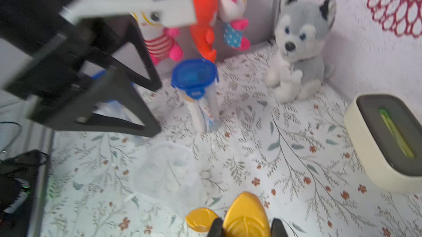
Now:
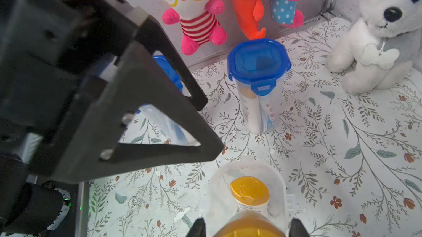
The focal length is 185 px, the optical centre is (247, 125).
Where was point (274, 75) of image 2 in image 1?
[202, 84]
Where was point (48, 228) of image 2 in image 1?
[6, 211]
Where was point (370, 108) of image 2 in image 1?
[291, 114]
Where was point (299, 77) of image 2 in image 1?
[242, 89]
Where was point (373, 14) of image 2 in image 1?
[280, 45]
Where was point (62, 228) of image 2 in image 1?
[19, 211]
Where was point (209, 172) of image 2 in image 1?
[159, 163]
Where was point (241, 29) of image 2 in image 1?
[197, 50]
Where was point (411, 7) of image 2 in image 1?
[300, 43]
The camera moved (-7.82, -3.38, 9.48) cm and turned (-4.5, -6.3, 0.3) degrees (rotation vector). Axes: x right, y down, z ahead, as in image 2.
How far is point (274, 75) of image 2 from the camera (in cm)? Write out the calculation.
Same point in image 1: (202, 84)
Lens distortion: small
Corrected for the turn = (202, 84) rotated by (4.5, 6.3, -0.3) degrees = (222, 70)
Disparity in x = 222 - 274 = -52 px
Pixels from centre = 222 - 247 = -25 px
Depth = (focal length · move right - pixels from centre · move ahead) / disparity = (185 · (-7.82) - (-25) · 9.48) / (-52) = (-1446.7 - (-237)) / (-52) = -1209.7 / (-52) = 23.3 cm
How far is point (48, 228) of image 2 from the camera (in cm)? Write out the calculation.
Same point in image 1: (6, 211)
Lens distortion: small, but non-square pixels can throw off triangulation
Estimated depth ≈ 28.9 cm
